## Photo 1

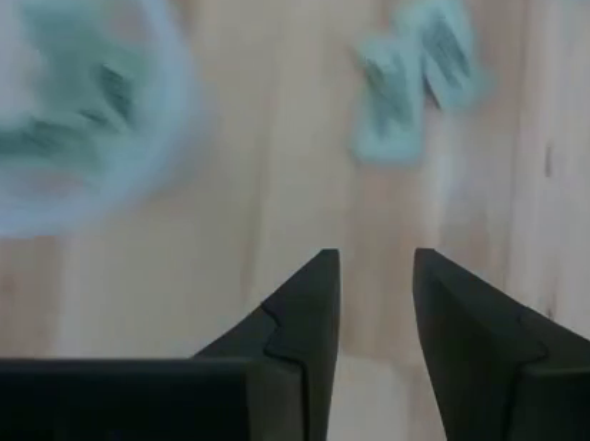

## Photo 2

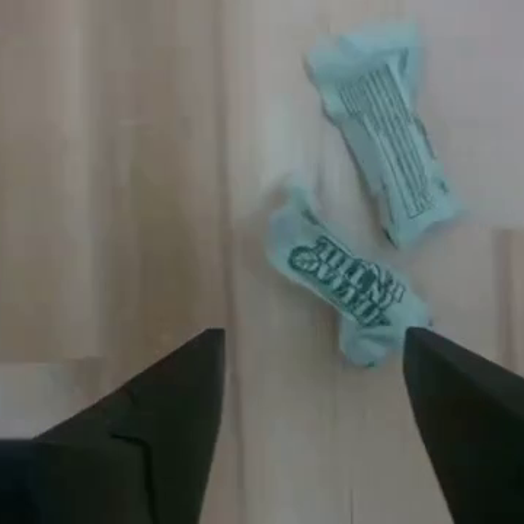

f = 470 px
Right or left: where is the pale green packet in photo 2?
right
